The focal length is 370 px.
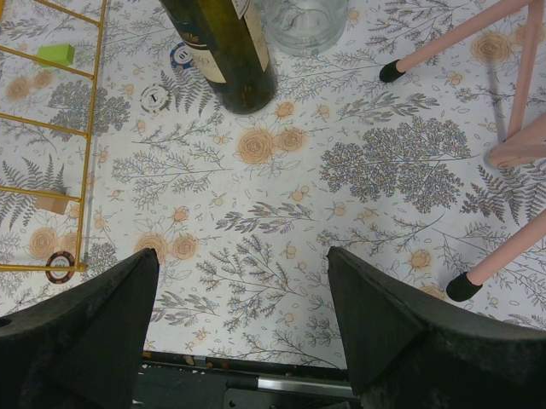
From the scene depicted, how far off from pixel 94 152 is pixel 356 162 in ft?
1.07

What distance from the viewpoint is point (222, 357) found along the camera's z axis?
14.89 inches

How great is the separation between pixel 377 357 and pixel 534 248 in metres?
0.35

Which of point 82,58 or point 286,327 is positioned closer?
point 286,327

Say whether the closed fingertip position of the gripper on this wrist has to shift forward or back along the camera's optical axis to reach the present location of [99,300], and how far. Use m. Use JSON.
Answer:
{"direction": "back", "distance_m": 0.061}

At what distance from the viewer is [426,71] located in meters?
0.43

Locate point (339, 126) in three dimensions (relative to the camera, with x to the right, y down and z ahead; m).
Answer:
(0.074, -0.088, 0.424)

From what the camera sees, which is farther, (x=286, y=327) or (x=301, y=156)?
(x=301, y=156)

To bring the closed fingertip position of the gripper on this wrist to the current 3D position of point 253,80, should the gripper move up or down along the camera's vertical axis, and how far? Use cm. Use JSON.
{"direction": "up", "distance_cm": 15.0}

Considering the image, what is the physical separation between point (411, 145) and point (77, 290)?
15.04 inches

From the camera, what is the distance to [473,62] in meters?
0.42

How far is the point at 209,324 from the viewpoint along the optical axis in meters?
0.39

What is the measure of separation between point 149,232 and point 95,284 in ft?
1.11

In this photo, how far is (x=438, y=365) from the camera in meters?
0.07

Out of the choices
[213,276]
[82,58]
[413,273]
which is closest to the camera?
[413,273]

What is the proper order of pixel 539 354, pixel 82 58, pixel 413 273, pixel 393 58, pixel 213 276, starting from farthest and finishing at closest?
pixel 82 58 > pixel 393 58 > pixel 213 276 > pixel 413 273 > pixel 539 354

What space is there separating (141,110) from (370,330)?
44.2cm

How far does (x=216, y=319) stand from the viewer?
389mm

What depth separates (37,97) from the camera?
0.49 metres

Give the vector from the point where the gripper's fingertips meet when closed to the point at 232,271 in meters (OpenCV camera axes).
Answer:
(-0.032, 0.053, 0.250)

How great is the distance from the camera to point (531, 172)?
38.5 centimetres

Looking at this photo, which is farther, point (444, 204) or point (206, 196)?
point (206, 196)

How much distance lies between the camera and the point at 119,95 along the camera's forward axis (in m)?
0.47

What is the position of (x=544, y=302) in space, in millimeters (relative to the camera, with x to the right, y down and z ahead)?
(249, 90, 356)

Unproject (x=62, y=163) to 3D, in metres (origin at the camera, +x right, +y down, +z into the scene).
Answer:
(-0.276, -0.054, 0.462)

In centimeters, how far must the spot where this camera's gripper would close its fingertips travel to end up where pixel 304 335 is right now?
25.6

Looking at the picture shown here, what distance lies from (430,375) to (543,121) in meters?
0.39
